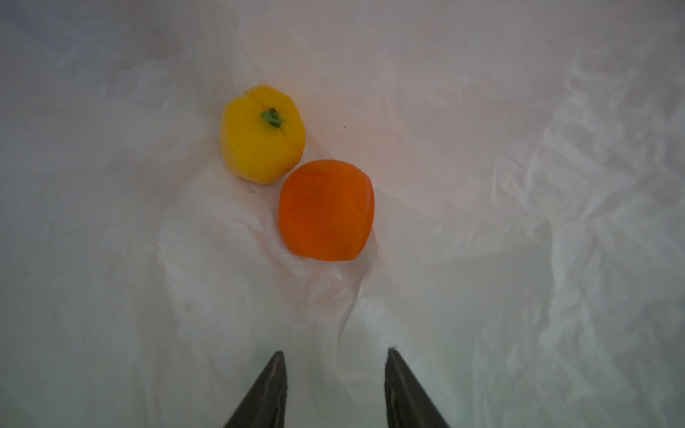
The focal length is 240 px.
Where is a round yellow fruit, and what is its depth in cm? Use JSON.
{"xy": [262, 128], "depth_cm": 17.2}
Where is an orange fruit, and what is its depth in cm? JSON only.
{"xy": [326, 193], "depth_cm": 16.7}
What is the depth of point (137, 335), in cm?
12.6
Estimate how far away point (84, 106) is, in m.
0.161
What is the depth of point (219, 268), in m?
0.160
